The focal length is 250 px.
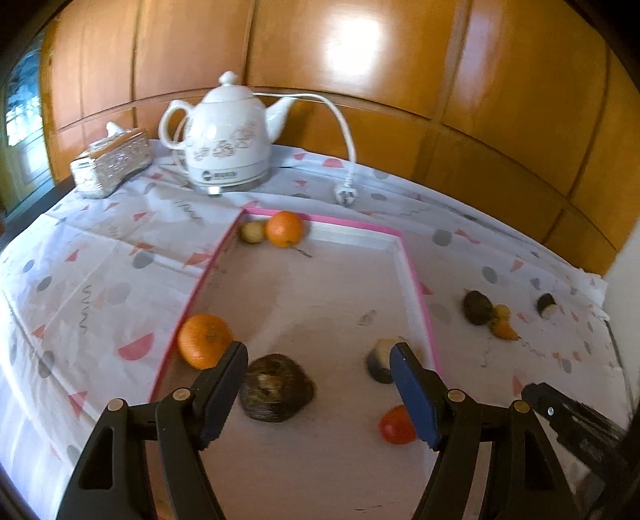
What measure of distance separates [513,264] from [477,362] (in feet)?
0.76

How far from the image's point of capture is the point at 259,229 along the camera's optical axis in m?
0.25

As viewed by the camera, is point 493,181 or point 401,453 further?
point 493,181

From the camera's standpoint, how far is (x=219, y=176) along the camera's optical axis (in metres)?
0.33

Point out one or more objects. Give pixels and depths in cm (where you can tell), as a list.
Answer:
- red tomato (395, 425): 12.9 cm
- dark round fruit (276, 388): 13.2 cm
- silver tissue box (112, 161)
- cut dark fruit (380, 358): 15.9 cm
- pink-rimmed tray (413, 281): 22.0 cm
- white kettle (227, 140): 29.1 cm

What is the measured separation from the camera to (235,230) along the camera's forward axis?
9.68 inches

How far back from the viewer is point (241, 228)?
249 millimetres

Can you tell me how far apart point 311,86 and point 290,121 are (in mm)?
85

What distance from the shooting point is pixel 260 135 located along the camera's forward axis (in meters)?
0.32

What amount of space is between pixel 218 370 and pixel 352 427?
0.351 ft

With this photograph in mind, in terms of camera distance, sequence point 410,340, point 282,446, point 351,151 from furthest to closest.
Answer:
point 351,151, point 410,340, point 282,446

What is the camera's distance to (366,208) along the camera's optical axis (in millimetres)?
366

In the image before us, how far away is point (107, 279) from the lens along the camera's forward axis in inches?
7.80

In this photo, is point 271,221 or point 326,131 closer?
point 271,221

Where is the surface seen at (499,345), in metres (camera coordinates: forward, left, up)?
(0.217, -0.210, -0.077)

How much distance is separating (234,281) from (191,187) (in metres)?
0.24

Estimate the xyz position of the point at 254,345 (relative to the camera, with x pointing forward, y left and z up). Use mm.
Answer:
(179, 48, -50)

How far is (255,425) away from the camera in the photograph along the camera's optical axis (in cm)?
13.6
